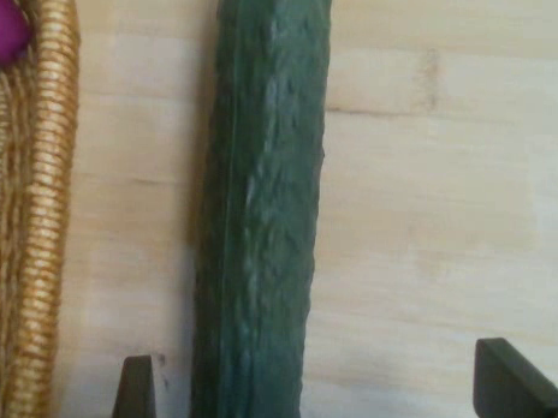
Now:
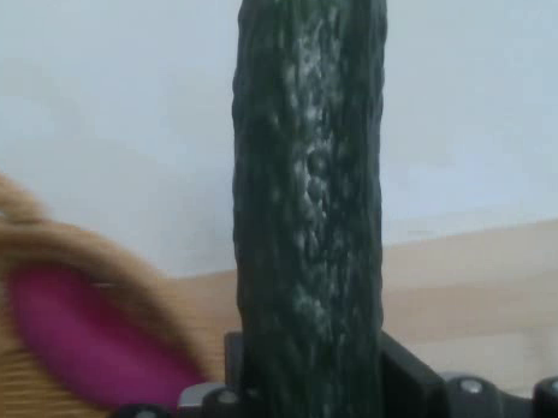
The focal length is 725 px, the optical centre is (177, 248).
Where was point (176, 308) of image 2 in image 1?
out of view
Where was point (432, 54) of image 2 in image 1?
out of view
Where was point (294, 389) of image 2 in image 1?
moved
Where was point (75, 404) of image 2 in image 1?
out of view
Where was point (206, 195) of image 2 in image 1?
out of view
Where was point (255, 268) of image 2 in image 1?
moved
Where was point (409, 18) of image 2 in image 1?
out of view
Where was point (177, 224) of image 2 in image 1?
out of view
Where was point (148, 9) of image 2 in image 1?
out of view
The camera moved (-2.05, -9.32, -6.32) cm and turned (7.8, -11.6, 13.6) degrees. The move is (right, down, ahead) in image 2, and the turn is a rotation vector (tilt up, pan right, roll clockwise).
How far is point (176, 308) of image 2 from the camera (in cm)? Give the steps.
Same point in image 1: out of view, so can't triangulate
Depth by eye ≈ 29.8 cm
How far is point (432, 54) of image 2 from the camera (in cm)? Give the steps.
Same point in image 1: out of view, so can't triangulate
Depth by eye ≈ 34.1 cm
